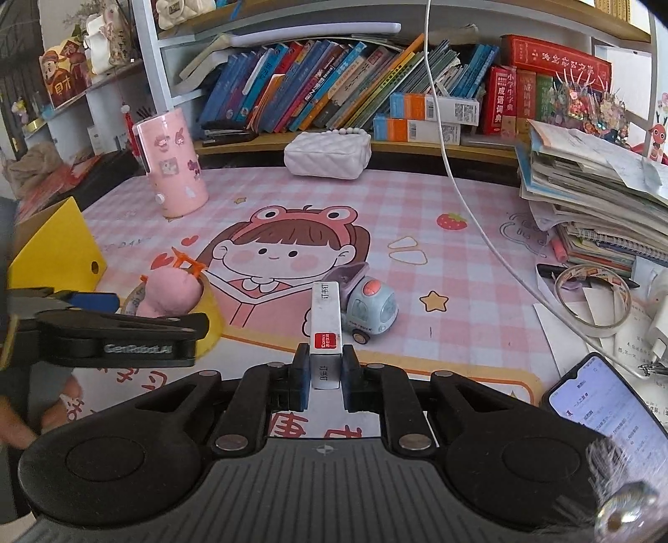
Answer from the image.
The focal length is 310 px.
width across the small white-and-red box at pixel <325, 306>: 1.3 centimetres
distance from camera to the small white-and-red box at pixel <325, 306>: 14.5 centimetres
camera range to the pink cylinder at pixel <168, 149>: 37.0 centimetres
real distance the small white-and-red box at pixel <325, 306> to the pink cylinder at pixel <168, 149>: 36.6 centimetres
